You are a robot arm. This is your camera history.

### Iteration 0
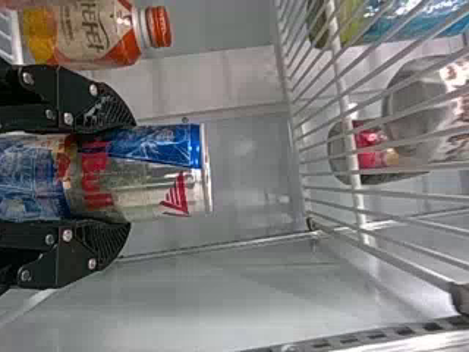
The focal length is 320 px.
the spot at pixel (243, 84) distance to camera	455 millimeters.
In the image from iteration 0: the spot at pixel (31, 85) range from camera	119 millimeters.

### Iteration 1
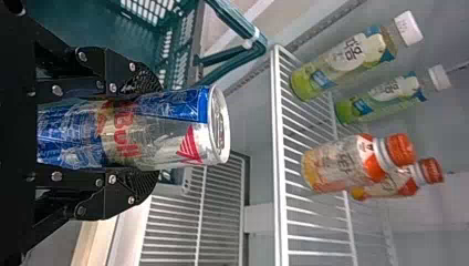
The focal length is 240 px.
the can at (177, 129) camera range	142 millimeters.
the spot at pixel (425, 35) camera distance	407 millimeters.
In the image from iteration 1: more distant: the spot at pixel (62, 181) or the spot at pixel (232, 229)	The spot at pixel (232, 229).
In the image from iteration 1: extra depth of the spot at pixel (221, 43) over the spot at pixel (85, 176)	358 millimeters.
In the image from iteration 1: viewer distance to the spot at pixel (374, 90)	435 millimeters.
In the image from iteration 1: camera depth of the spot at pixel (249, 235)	821 millimeters.
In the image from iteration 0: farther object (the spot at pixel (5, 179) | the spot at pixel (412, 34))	The spot at pixel (412, 34).
